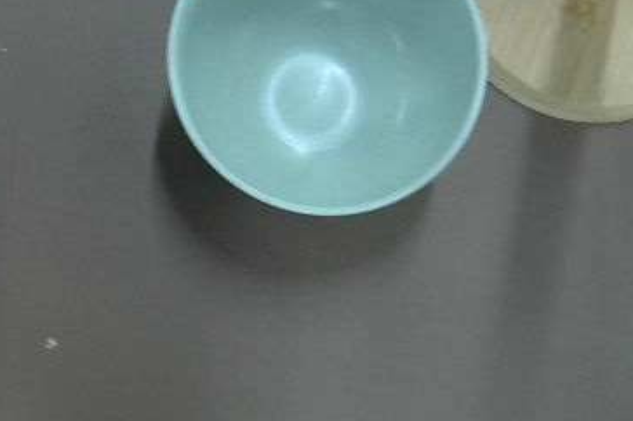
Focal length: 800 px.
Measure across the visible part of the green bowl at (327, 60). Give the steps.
Real span ≈ 13.3 cm
Edges: (169, 60), (486, 60)
Span in pixels = 486 − 169 = 317 px
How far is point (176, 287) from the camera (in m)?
0.388
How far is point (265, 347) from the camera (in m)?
0.386
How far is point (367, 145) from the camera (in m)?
0.376
